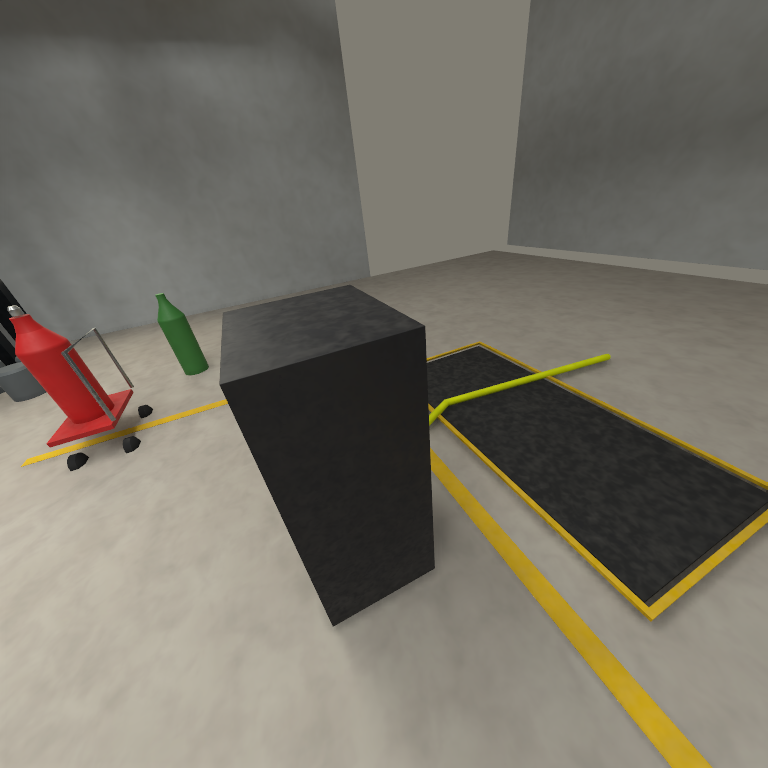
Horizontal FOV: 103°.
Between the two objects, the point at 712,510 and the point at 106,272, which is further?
the point at 106,272

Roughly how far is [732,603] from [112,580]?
2766 mm

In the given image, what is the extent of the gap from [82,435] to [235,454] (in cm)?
114.7

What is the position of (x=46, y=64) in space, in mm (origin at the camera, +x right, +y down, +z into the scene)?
(-4306, -4076, 3847)

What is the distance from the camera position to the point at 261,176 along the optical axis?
206.27 inches

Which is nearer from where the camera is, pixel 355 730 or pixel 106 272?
pixel 355 730

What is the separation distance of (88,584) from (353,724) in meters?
1.49

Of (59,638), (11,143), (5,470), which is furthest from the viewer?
(11,143)

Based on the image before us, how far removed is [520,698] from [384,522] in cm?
73.9

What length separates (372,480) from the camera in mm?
958

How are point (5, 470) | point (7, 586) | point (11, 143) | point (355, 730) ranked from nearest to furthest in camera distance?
1. point (355, 730)
2. point (7, 586)
3. point (5, 470)
4. point (11, 143)

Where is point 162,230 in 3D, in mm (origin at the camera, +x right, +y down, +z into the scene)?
(-3683, -2552, 5013)

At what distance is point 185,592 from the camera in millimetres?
1441

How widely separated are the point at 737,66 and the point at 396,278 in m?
5.43

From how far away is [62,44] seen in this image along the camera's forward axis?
3830mm

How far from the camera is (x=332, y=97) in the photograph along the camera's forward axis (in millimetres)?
5167

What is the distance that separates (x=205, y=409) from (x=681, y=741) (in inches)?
129.32

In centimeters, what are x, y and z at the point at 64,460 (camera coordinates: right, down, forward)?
(-254.1, 60.8, 239.8)

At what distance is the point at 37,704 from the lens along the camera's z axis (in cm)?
115.2

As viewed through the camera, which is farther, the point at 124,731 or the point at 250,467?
the point at 250,467

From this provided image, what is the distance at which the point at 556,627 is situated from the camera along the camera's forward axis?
3.860 ft

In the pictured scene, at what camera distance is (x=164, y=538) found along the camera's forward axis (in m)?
1.70

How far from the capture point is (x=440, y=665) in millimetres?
1120
